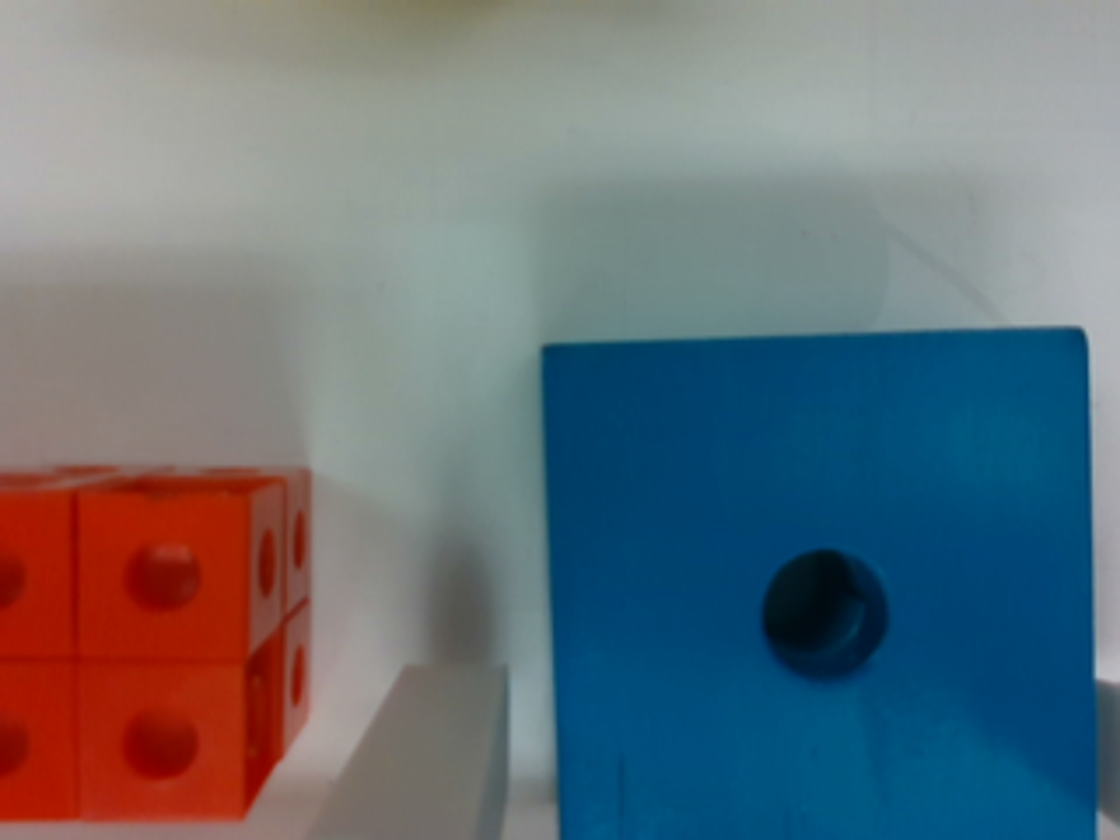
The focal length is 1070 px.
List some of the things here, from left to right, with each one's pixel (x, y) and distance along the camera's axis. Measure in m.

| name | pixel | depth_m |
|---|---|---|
| red cube block | [36, 698] | 0.118 |
| red cube block | [36, 509] | 0.118 |
| red cube block | [159, 743] | 0.120 |
| red cube block | [173, 568] | 0.121 |
| red cube block | [295, 698] | 0.146 |
| red cube block | [299, 481] | 0.146 |
| blue block | [827, 586] | 0.144 |

